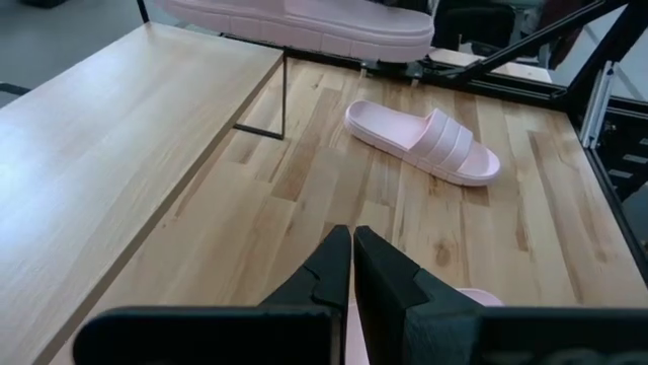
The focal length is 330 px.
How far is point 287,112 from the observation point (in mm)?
573

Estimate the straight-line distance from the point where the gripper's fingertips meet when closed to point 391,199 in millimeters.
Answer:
360

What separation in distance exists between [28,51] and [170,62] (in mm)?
2606

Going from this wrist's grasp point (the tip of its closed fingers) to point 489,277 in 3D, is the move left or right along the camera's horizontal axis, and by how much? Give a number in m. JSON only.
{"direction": "right", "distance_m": 0.186}

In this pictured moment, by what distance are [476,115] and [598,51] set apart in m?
0.223

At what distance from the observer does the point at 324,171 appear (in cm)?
48.4

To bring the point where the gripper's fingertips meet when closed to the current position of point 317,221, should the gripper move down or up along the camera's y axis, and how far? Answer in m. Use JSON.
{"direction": "down", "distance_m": 0.027}

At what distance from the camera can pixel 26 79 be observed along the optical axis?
193.9 cm

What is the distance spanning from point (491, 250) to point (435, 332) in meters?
0.423

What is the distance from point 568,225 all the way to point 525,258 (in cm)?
10.3

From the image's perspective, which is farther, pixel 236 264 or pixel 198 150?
pixel 236 264

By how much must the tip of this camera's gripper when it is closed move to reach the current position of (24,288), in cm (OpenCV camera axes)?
(-18.9, 4.2, 8.3)

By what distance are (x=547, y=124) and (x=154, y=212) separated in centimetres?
68.5

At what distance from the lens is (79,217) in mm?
228

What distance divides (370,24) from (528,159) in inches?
16.32

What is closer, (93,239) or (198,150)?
(93,239)

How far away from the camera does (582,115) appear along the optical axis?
2.036ft

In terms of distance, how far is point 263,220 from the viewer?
1.368 ft

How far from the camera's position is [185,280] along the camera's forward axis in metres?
0.356

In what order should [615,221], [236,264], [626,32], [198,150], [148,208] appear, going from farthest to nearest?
[626,32] → [615,221] → [236,264] → [198,150] → [148,208]

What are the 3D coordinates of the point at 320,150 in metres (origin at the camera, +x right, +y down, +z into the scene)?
(-0.009, -0.054, 0.514)

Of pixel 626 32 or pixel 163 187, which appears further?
pixel 626 32

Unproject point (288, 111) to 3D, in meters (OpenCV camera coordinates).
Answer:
(-0.067, -0.131, 0.576)

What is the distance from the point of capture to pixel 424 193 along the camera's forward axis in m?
0.473

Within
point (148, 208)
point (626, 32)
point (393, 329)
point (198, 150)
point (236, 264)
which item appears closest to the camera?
point (393, 329)

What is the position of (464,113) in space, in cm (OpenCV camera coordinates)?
(26.3, -13.8, 62.2)

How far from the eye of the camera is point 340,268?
7.4 centimetres
